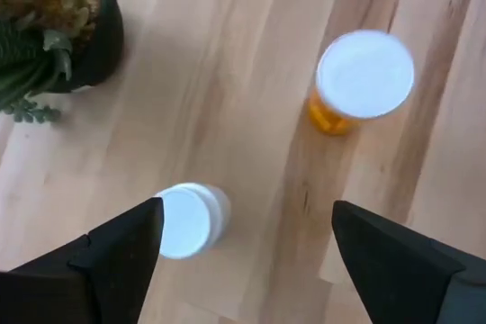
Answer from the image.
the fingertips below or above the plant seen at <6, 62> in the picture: below
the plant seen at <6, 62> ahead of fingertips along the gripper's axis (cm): 5.7
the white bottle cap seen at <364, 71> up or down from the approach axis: up
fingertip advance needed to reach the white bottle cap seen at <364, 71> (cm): 5.2
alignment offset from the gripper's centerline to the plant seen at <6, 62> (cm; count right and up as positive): (-12.1, +5.4)
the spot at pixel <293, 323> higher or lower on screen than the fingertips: lower
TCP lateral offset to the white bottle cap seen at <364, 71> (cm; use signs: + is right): +5.7
